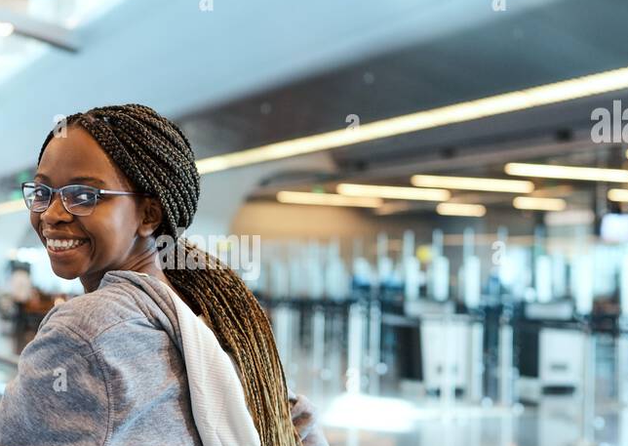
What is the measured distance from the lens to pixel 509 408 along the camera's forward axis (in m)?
11.3

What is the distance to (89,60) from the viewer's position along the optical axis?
41.3 feet

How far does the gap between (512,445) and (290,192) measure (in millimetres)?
14348

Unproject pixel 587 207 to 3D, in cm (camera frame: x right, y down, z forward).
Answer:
(495, -25, 1795)

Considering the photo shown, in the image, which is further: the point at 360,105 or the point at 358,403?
the point at 358,403

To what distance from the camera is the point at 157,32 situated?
1083 cm

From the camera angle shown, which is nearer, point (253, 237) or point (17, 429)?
point (17, 429)

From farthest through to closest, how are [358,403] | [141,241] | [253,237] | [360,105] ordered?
[253,237], [358,403], [360,105], [141,241]

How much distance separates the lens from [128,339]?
1.07 m

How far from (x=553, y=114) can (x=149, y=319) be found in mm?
8501

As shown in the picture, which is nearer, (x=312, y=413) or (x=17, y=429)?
(x=17, y=429)

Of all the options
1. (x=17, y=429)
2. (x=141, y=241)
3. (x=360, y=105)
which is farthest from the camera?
(x=360, y=105)

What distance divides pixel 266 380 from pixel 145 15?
10157 mm

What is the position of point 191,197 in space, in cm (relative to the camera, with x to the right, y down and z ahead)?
(-17, -3, 128)

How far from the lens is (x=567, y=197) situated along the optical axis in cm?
1817

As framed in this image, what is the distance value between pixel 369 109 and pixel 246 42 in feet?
4.43

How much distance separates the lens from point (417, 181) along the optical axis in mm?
17628

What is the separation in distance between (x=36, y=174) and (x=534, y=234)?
58.5 feet

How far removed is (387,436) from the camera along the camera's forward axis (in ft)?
28.5

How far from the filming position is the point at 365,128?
395 inches

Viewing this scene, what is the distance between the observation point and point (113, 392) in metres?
1.06

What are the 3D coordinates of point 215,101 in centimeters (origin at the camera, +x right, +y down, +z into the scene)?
(-106, -130, 1022)

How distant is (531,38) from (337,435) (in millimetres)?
3714
